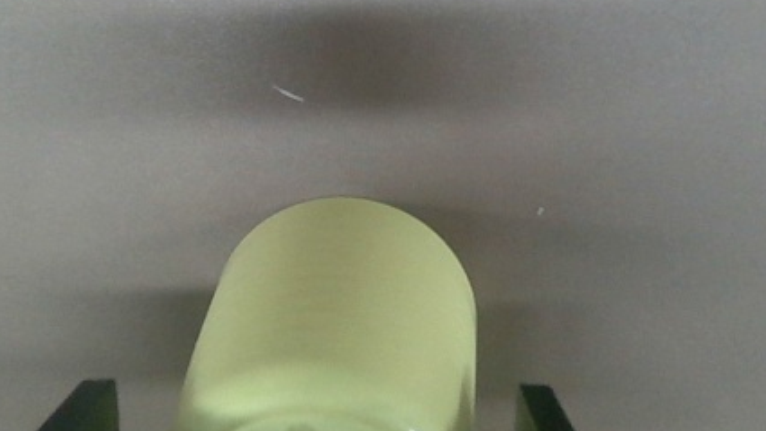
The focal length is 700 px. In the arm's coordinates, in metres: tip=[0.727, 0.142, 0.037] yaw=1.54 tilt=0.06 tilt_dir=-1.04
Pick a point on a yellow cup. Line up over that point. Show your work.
Yellow cup: at (323, 410)
Spot straight below the gripper: (324, 402)
Gap right in the picture ≈ 0.005 m
Gap up in the picture ≈ 0.025 m
Picture right, in the arm's axes = (cos(yaw), sin(yaw)) = (cos(1.54), sin(1.54)) = (0.031, 1.000)
Picture up, in the arm's axes = (-sin(yaw), cos(yaw)) = (-1.000, 0.031)
Move = gap right × picture right + gap up × picture up = 0.005 × (0.031, 1.000) + 0.025 × (-1.000, 0.031) = (-0.025, 0.006) m
Goal = tip + move = (0.727, 0.142) + (-0.025, 0.006) = (0.702, 0.148) m
Distance to move = √((-0.025)² + 0.006²) = 0.026 m
Lined up to begin with (within 0.02 m)? 0.026 ≥ 0.02, so no
